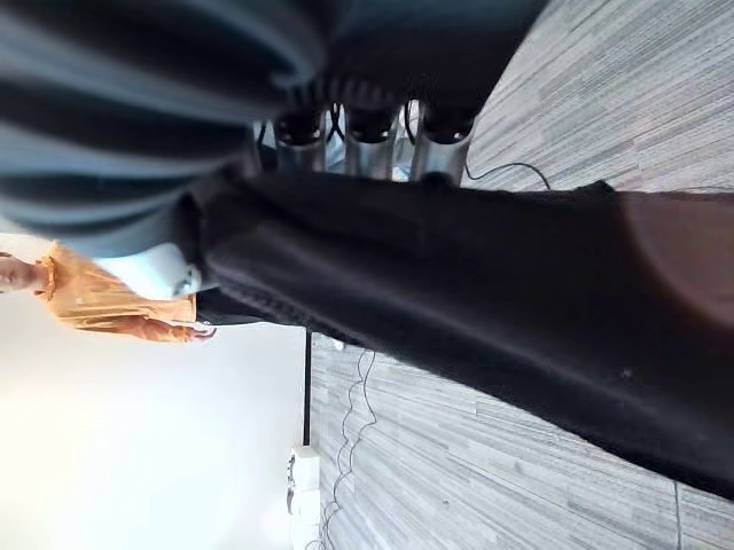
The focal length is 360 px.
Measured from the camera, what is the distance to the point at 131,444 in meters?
2.086

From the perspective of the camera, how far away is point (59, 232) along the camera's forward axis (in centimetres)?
6.9

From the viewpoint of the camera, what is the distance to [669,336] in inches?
3.21

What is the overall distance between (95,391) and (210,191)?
8.258 feet

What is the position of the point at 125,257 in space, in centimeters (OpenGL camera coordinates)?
(-5.4, 0.9, -8.3)

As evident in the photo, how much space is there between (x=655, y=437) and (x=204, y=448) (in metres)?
2.544

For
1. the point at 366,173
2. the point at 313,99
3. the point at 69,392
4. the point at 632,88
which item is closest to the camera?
the point at 313,99

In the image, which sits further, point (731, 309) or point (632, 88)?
point (632, 88)

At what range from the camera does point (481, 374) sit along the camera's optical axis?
0.089 metres

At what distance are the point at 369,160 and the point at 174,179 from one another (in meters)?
0.065

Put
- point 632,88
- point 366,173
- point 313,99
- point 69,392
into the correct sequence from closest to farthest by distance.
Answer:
point 313,99
point 366,173
point 632,88
point 69,392

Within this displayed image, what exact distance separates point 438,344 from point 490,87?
0.059 m

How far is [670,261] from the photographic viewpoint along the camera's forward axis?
0.090 metres

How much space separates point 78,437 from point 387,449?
1754mm

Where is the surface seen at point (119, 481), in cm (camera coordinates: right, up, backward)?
(-135.6, -105.8, -204.1)

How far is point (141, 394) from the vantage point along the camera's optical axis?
7.010ft

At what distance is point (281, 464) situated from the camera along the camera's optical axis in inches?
93.72

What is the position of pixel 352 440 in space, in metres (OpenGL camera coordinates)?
(-0.032, -0.732, -1.810)

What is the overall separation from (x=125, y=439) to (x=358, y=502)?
1400mm

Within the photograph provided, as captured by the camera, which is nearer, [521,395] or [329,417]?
[521,395]

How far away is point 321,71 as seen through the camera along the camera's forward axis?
0.069m

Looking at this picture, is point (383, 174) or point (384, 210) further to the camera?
point (383, 174)

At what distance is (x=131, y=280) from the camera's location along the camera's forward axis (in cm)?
9.2
